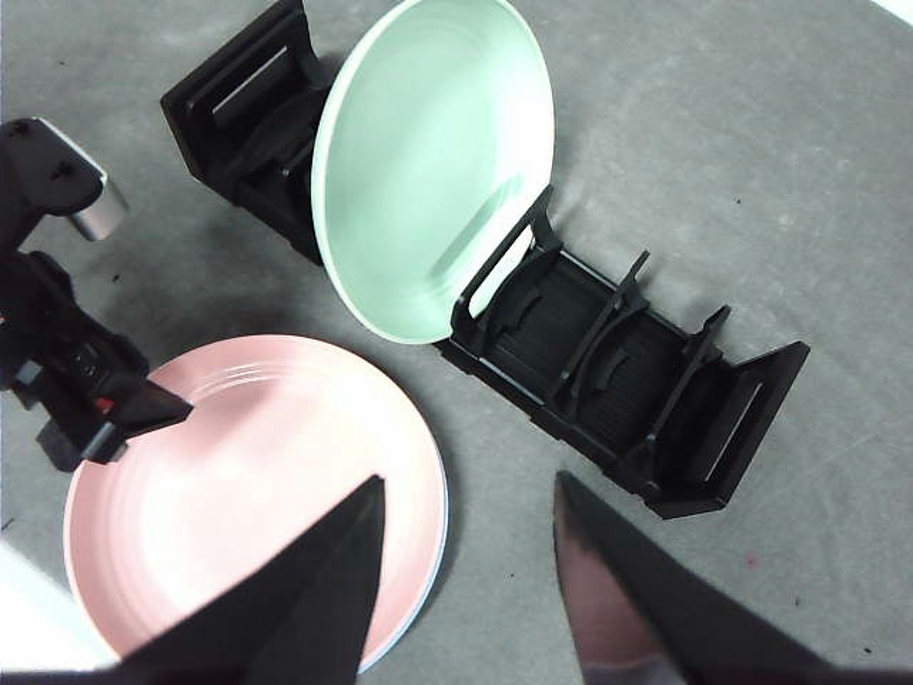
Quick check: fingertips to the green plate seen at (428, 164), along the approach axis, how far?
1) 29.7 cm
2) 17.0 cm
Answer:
1)
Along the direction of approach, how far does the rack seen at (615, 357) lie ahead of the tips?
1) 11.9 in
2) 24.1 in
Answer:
1)
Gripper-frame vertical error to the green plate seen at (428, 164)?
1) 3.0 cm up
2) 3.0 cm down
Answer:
1)
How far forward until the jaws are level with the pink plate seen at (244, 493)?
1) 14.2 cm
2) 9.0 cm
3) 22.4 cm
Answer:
3)
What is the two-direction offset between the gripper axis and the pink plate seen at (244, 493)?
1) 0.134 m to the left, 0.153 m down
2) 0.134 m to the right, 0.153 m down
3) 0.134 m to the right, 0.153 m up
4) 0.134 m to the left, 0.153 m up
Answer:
1)
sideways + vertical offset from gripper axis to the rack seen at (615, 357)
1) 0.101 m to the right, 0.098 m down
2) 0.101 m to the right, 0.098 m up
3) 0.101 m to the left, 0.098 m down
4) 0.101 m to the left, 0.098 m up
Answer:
1)
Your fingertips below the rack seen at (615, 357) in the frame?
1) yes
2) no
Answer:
1)
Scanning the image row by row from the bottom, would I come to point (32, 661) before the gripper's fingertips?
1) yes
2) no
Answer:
1)
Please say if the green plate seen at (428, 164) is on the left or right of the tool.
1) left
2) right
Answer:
1)
